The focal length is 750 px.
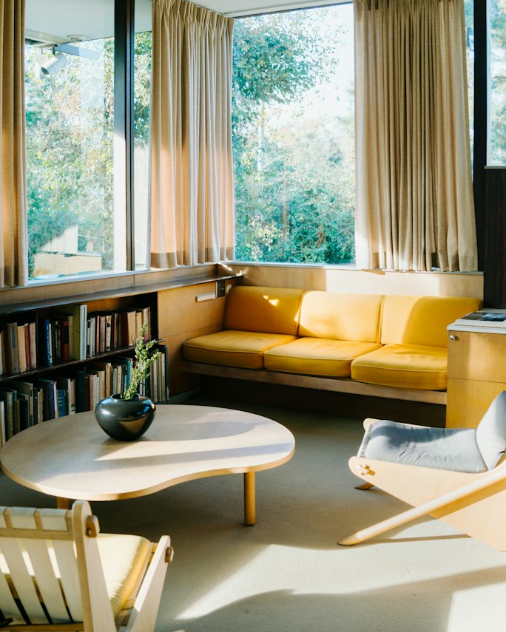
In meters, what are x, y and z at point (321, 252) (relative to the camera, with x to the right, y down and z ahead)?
(0.55, -0.51, 5.90)

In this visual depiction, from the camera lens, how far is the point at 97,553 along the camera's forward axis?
71.2 inches

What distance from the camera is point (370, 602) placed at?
2.81m

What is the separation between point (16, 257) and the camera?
4.39 metres

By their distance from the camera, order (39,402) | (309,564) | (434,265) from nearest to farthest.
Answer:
(309,564), (39,402), (434,265)

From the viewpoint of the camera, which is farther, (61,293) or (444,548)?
(61,293)

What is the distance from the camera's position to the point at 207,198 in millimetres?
5907

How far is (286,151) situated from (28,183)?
2.17 metres

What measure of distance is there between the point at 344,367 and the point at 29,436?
2094 mm

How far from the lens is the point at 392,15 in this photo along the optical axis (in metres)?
5.19

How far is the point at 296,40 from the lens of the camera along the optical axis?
5806mm

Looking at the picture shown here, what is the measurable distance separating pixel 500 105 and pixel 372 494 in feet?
9.50

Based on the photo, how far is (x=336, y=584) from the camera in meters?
2.95

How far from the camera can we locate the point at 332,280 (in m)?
5.76

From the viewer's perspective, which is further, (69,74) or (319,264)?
(319,264)

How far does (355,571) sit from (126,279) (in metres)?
2.92

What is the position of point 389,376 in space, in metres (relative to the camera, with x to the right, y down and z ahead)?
(0.85, 0.38, 4.66)

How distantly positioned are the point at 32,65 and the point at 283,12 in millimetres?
2200

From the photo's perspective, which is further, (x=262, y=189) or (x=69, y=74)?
(x=262, y=189)

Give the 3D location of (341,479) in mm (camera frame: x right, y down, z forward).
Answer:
(476, 873, 4033)

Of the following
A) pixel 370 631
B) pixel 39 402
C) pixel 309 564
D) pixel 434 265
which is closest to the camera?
pixel 370 631

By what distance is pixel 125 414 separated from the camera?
3.42 metres

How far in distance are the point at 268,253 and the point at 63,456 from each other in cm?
322
